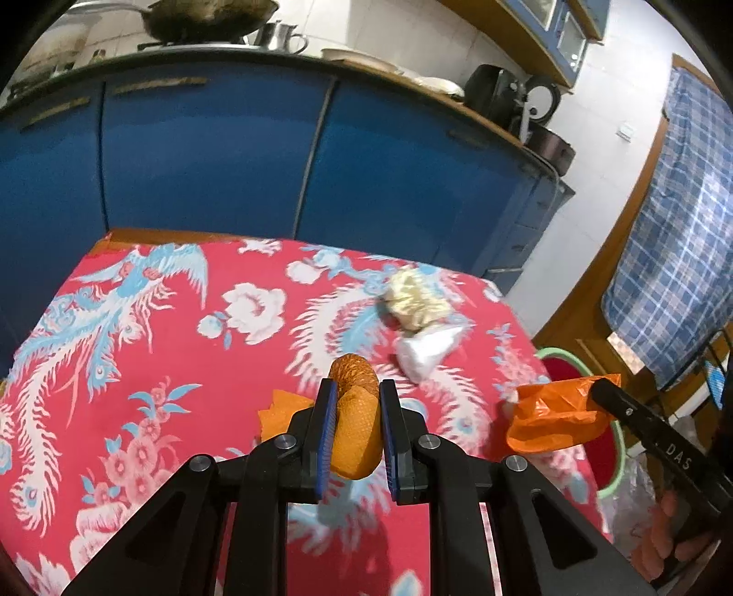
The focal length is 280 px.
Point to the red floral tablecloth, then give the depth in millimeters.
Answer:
(183, 348), 189 millimeters

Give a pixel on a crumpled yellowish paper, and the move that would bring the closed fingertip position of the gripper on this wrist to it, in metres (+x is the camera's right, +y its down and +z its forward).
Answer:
(417, 298), offset (0.051, -0.049, 0.119)

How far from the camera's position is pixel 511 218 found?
3.002 ft

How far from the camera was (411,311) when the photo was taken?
0.247 metres

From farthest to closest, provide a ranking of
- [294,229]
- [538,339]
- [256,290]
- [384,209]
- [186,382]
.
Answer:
[538,339]
[384,209]
[294,229]
[256,290]
[186,382]

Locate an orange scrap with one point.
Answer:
(279, 408)

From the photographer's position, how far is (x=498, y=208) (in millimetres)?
837

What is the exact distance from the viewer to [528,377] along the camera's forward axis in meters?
0.277

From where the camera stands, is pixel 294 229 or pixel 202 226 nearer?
pixel 202 226

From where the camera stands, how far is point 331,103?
1.275 feet

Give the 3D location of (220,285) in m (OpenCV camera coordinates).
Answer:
(-0.135, -0.028, 0.249)

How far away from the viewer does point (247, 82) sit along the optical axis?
0.297 m

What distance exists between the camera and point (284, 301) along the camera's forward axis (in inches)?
10.14

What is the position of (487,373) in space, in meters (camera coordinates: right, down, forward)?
(0.129, 0.060, 0.262)

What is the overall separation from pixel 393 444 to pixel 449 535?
3.4 centimetres

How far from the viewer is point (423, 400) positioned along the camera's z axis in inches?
8.65

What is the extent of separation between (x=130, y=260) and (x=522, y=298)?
62.79 inches

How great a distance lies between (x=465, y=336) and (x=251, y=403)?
0.741 feet

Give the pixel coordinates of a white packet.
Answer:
(426,350)

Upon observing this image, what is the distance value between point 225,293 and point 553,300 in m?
1.472

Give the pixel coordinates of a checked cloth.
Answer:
(678, 229)
